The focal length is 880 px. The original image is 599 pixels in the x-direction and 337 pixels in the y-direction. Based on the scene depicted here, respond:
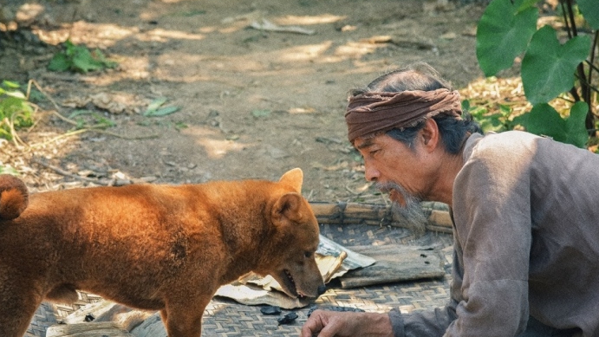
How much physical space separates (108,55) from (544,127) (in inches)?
233

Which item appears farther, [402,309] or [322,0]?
[322,0]

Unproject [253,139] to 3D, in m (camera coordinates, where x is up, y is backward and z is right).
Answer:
(0.27, -8.17, -0.42)

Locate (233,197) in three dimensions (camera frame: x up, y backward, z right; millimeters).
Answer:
(-141, -4235, -316)

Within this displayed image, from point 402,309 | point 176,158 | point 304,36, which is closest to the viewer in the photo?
point 402,309

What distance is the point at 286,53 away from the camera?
33.9ft

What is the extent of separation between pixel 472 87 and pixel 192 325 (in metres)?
5.57

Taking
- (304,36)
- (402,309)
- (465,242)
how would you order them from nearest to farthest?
(465,242), (402,309), (304,36)

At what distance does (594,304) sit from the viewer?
3648 millimetres

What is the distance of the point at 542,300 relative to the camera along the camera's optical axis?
3.85m

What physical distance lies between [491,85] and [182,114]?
10.2 feet

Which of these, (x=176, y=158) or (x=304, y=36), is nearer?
(x=176, y=158)

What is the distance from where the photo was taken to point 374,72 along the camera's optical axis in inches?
374

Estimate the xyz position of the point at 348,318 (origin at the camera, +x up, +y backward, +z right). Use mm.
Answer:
(-765, -4512, 252)

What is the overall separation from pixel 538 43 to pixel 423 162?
2135mm

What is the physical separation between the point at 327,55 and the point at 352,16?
1470 millimetres

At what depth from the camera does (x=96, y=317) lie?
191 inches

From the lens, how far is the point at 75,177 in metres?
7.11

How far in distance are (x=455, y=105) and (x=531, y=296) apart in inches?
36.0

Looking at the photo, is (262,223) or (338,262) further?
(338,262)

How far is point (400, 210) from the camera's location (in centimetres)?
406

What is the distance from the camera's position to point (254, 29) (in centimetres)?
1116

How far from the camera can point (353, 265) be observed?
5.40 m
